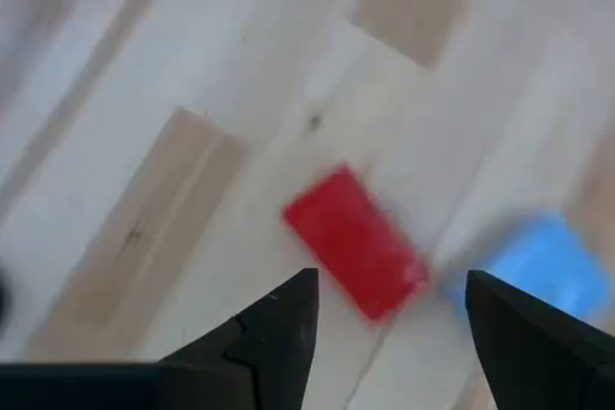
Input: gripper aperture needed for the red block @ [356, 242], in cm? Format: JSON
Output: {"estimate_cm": 3.4}
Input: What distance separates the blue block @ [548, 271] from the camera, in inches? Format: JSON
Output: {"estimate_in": 6.2}
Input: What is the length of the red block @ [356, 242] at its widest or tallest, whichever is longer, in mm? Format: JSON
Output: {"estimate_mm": 62}
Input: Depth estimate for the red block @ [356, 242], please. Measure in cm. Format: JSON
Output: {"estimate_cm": 16.2}
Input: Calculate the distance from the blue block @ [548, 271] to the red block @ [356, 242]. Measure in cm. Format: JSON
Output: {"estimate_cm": 7.8}
